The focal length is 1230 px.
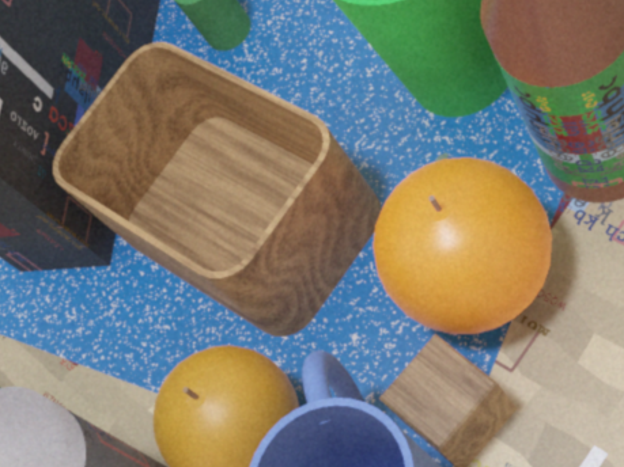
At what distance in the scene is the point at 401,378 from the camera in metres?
0.517

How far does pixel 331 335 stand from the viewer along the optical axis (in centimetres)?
58.1

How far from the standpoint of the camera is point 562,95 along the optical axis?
1.577ft

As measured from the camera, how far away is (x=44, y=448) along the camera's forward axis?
1.509ft

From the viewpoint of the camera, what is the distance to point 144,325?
0.625m

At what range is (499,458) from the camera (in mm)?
524

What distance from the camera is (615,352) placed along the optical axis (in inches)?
20.67

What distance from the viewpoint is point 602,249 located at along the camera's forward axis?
0.548m
